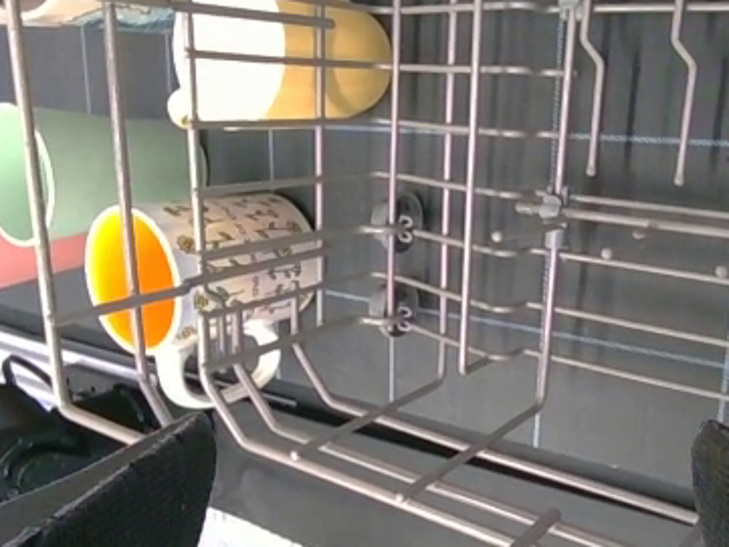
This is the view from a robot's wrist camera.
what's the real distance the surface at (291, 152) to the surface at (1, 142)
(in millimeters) 185
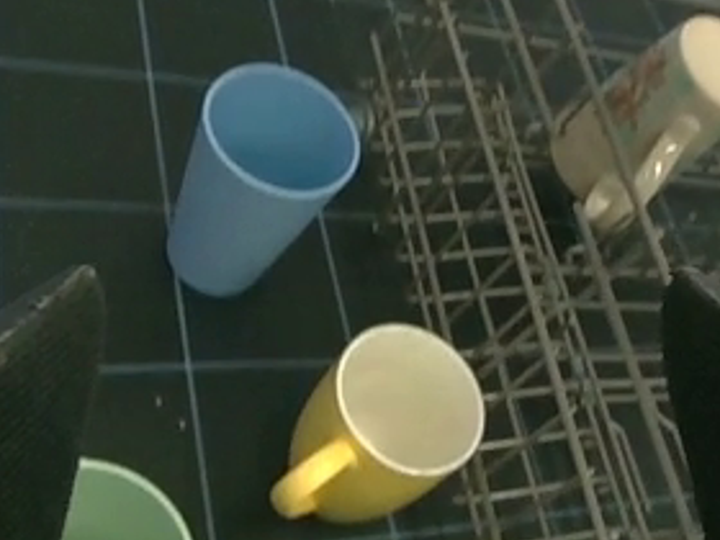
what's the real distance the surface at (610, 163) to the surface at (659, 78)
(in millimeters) 73
